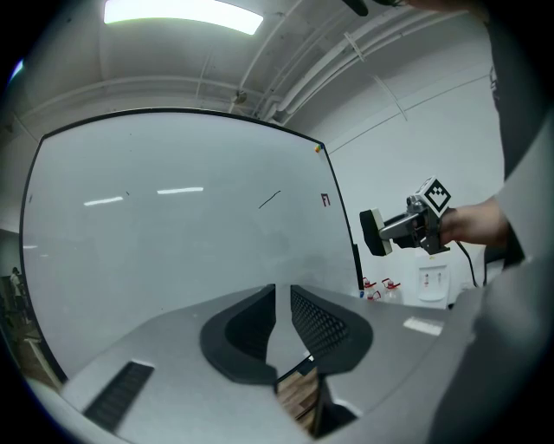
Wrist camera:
point (x=166, y=205)–point (x=319, y=199) distance (inches) = 20.2
Euclidean point (x=399, y=198)–point (x=223, y=277) (inches) = 62.4
sensor-to-point (x=232, y=175) distance (inches) = 13.2
